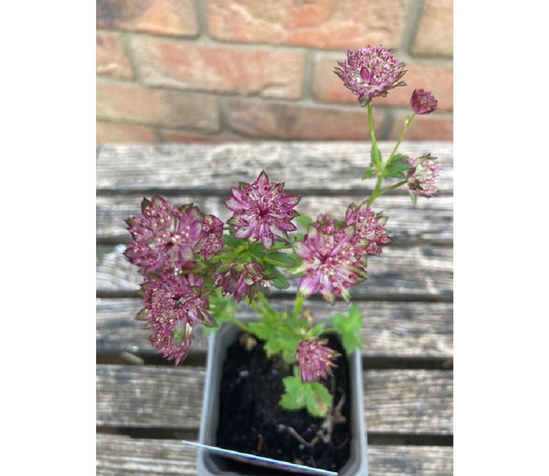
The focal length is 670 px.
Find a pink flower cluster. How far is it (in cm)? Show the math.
Pixel: (171, 235)
Endpoints: (133, 239), (221, 229)
Size in pixels = √((221 − 133)² + (239 − 229)²) = 89 px
Actual size ≈ 5.0 cm
Distance from the camera = focal length × actual size ÷ size in pixels = 670 × 5.0 ÷ 89 = 37.6 cm
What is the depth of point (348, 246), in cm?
36.1
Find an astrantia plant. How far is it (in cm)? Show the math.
Pixel: (276, 252)
Endpoints: (163, 356), (435, 106)
Size in pixels = √((435 − 163)² + (356 − 106)²) = 369 px
Actual size ≈ 21.1 cm
Distance from the camera = focal length × actual size ÷ size in pixels = 670 × 21.1 ÷ 369 = 38.3 cm
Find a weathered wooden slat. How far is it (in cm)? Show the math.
Pixel: (250, 164)
Endpoints: (99, 169), (450, 161)
Size in pixels = √((450 − 99)² + (169 − 161)²) = 351 px
Actual size ≈ 34.4 cm
Distance from the camera = focal length × actual size ÷ size in pixels = 670 × 34.4 ÷ 351 = 65.7 cm
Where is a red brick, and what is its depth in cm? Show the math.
Pixel: (219, 67)
Endpoints: (135, 56), (301, 77)
Size in pixels = √((301 − 135)² + (77 − 56)²) = 167 px
Actual size ≈ 17.5 cm
Distance from the camera = focal length × actual size ÷ size in pixels = 670 × 17.5 ÷ 167 = 70.2 cm
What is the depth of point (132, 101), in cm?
75.1
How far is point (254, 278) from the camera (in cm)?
37.5
